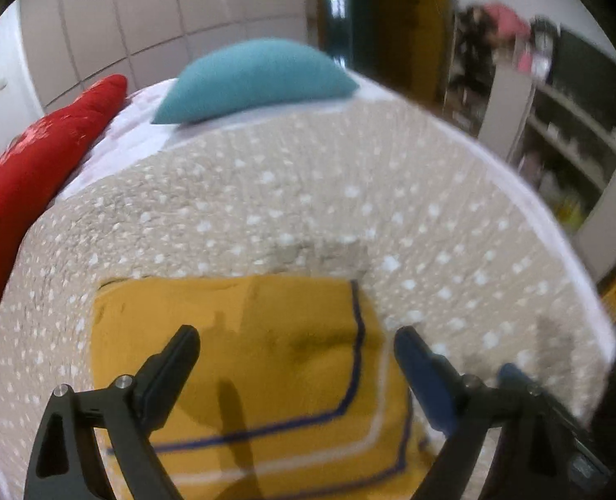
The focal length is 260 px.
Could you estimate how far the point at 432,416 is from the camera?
0.220 ft

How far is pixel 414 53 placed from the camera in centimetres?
183.1

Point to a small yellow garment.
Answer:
(267, 376)

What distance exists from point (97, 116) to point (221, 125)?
50.2 centimetres

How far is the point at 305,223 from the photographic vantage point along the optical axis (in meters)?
0.26

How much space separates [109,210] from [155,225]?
0.335 ft

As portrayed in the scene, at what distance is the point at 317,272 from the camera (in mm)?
224

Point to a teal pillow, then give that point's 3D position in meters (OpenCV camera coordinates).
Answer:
[254,82], at (-0.103, -0.341, 0.430)

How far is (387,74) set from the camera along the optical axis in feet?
7.73

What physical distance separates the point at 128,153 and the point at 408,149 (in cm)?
54.5

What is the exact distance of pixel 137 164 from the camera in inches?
13.05

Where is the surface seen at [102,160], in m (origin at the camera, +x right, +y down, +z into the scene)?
(-0.473, -0.213, 0.422)

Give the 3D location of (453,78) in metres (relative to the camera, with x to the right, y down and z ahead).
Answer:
(1.286, -1.496, 1.580)

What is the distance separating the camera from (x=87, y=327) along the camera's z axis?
0.19m

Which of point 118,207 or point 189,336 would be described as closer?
point 189,336

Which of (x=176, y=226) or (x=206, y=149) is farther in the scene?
(x=206, y=149)

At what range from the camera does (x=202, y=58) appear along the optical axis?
1.470 ft

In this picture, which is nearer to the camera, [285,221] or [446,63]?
[285,221]

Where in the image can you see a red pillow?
[39, 173]

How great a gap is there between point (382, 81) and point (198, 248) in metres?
3.04

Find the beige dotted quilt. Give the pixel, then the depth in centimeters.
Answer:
(258, 210), 27.3 centimeters
